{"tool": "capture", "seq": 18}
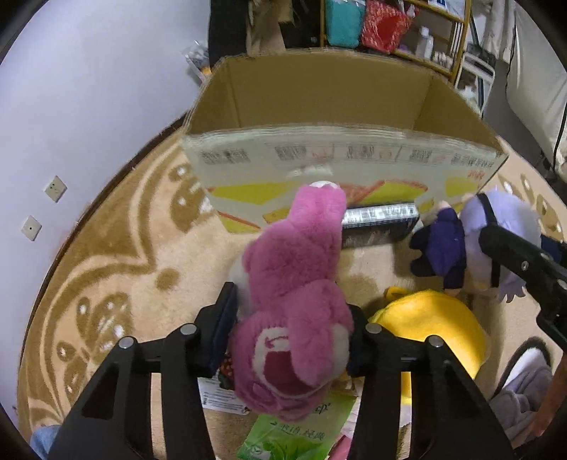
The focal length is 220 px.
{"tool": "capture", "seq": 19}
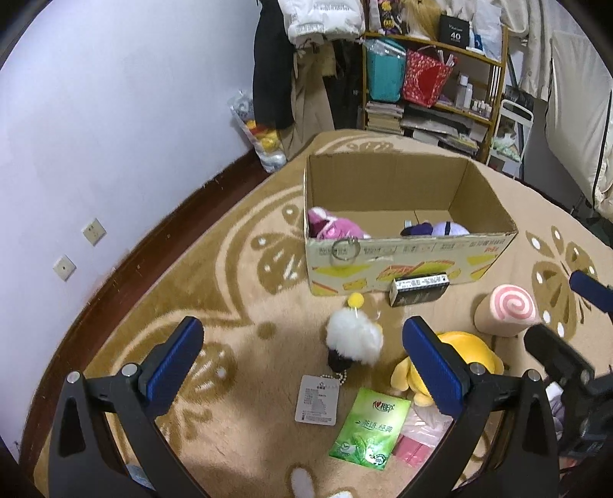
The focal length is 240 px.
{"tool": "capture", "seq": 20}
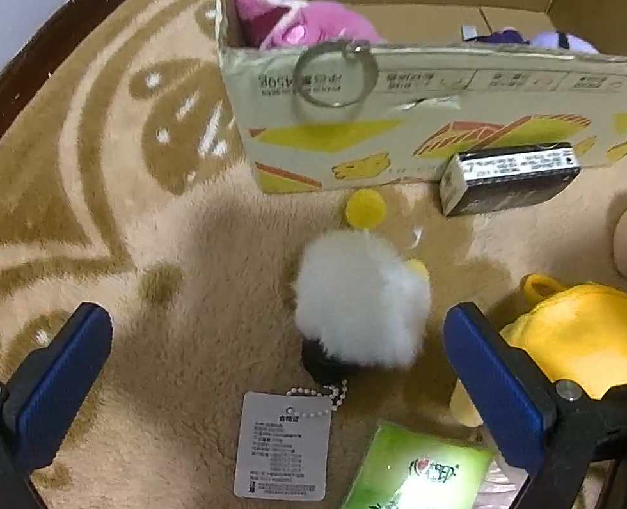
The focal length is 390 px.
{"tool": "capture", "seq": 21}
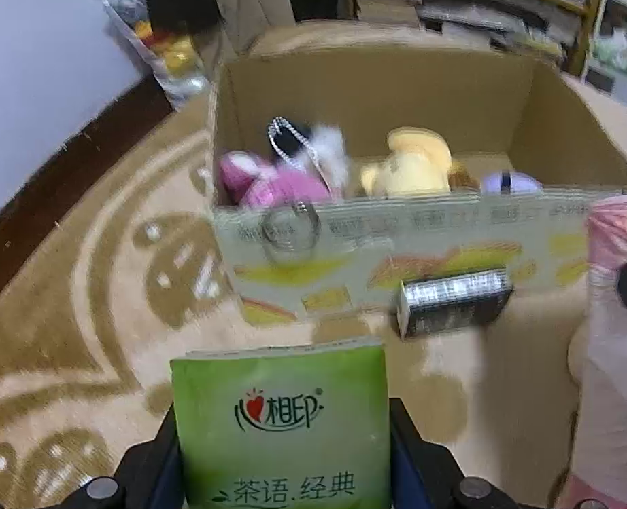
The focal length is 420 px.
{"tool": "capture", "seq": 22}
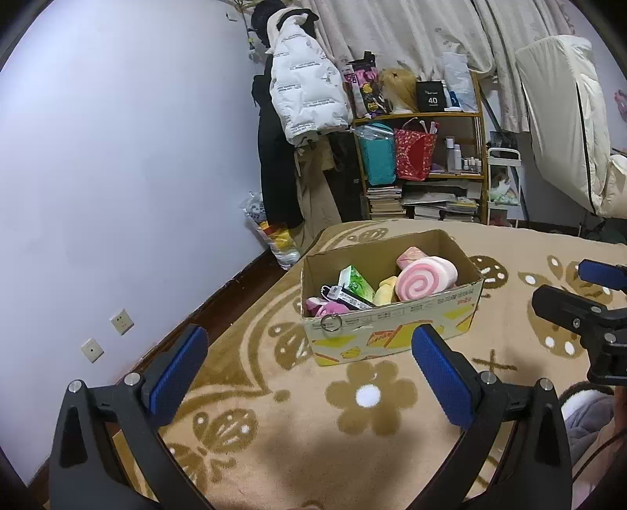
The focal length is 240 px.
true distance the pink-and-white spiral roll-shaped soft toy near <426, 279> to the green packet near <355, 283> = 123 mm
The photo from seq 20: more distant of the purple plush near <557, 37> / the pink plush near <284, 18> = the purple plush
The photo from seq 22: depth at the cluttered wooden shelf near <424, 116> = 952 mm
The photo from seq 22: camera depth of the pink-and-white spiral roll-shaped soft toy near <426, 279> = 271 mm
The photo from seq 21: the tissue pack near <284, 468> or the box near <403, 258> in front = the tissue pack
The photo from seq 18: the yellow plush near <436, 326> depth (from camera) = 95 mm
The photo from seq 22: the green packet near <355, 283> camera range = 372 mm
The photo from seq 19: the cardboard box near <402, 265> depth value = 230 mm
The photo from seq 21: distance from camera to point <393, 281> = 237 mm
